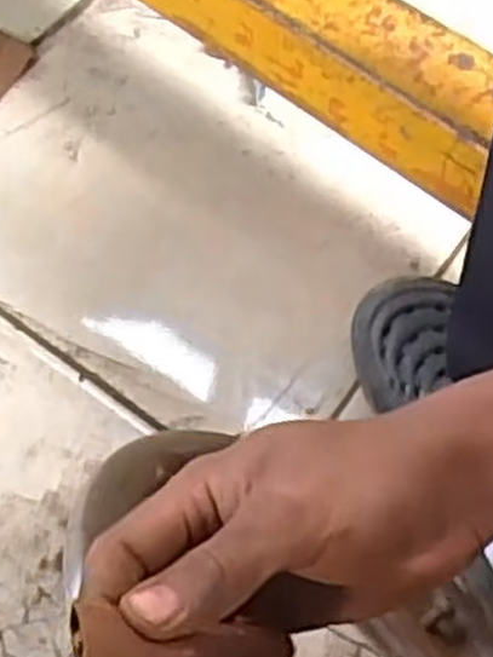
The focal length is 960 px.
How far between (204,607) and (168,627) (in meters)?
0.01

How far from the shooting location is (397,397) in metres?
0.65

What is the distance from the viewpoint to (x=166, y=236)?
2.403 ft

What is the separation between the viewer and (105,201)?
73.5 cm

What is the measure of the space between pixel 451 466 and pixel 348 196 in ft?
1.51

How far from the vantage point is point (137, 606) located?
0.955 feet

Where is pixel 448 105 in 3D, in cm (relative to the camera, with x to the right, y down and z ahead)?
(12.4, -13.9, 60.9)

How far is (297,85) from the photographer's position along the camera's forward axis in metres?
0.67

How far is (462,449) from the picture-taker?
0.33 meters

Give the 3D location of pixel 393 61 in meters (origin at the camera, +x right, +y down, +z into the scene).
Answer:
(0.093, -0.172, 0.623)

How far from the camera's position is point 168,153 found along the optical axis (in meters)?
0.77

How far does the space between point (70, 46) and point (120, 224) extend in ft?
0.61

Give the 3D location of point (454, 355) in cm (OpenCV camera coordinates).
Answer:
(12.6, 1.6, 60.6)

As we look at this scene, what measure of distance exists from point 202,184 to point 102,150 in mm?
86

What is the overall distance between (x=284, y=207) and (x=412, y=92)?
171 millimetres

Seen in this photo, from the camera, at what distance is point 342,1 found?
0.64 meters

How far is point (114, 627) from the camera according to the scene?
28.7cm
